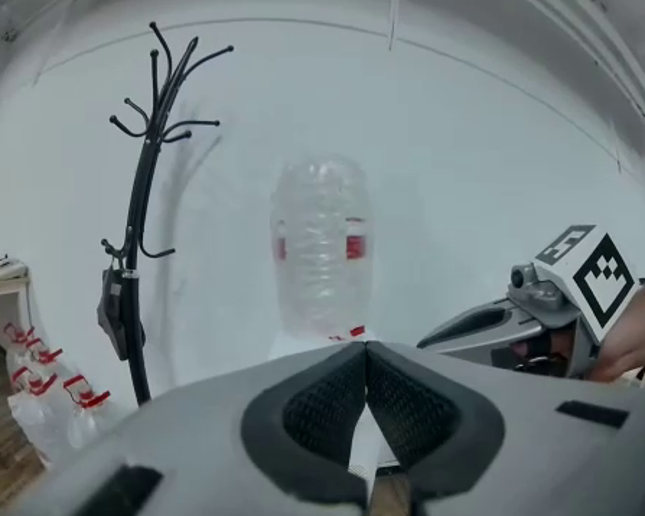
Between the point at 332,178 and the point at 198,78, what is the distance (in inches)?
34.33

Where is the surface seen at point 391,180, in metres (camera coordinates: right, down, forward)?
(0.263, -0.300, 0.778)

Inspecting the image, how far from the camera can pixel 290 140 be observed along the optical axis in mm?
766

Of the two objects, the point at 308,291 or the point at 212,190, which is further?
the point at 212,190

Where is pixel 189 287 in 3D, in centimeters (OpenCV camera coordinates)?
(-50.1, 11.7, 78.8)

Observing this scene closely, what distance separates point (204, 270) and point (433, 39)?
1.592m

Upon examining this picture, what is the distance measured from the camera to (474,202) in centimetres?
78.7

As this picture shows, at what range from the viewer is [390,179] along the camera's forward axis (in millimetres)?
778

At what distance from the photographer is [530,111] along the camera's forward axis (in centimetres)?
76.7

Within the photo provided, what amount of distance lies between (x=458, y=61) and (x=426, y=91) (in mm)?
375

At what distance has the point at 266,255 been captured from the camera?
0.783 meters

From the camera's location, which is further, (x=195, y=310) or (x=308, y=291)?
(x=195, y=310)

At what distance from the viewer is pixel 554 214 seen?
0.799 meters

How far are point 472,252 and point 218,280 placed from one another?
1.022 m

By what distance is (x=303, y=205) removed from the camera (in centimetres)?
51.5

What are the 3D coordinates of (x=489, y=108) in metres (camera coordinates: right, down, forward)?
(0.848, -0.776, 0.767)

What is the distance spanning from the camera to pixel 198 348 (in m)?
0.799

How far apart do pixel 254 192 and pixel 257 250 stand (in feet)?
0.688

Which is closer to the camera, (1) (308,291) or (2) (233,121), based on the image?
(1) (308,291)

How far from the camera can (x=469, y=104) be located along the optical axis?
0.765m

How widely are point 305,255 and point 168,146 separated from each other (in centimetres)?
77.7
